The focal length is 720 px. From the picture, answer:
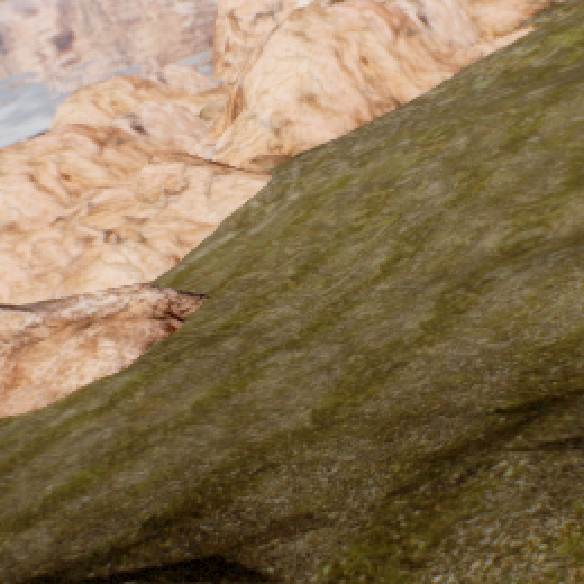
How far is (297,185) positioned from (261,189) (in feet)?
8.29

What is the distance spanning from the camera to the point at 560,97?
2115 cm

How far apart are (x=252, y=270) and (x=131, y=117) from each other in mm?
23223

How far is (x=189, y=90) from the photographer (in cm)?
6253

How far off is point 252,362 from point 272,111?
72.6 ft

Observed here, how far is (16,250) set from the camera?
26.7m

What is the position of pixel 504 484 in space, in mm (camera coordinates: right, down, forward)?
(1812, 1644, 6106)

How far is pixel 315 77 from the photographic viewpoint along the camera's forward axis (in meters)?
34.2

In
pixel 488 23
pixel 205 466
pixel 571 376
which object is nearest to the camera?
pixel 571 376

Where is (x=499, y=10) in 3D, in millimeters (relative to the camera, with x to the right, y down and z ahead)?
(12999, -17618, 45409)

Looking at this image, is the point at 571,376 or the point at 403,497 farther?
the point at 571,376

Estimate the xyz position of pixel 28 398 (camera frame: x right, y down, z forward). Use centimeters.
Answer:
(-637, 258, 1727)

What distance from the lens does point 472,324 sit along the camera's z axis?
1159cm

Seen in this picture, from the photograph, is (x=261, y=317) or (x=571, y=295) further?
(x=261, y=317)

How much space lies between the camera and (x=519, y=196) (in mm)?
16633

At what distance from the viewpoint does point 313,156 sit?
30.4m

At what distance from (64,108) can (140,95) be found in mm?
6143

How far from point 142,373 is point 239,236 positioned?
9.72 m

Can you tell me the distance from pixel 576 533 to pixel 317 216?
18.3 meters

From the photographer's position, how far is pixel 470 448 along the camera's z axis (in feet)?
23.9

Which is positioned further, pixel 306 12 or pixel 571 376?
pixel 306 12

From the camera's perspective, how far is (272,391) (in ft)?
39.9

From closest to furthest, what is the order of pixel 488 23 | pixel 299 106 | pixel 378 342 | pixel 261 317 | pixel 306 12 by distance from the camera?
pixel 378 342, pixel 261 317, pixel 299 106, pixel 306 12, pixel 488 23
